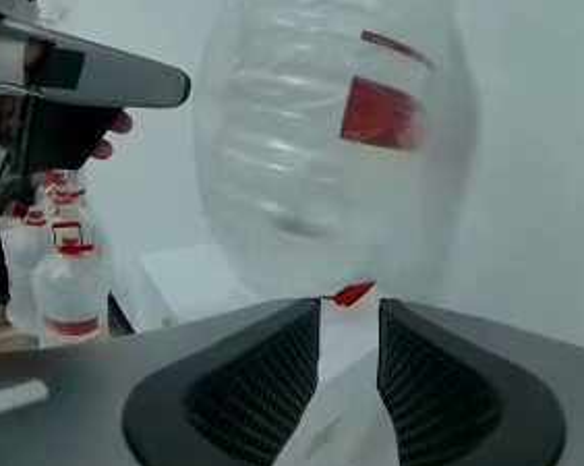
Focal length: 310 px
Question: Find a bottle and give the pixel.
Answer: (334, 108)

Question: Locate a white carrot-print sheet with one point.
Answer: no white carrot-print sheet visible

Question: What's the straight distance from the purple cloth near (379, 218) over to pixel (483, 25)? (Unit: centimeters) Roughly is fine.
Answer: no purple cloth in view

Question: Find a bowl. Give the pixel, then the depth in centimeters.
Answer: no bowl in this image

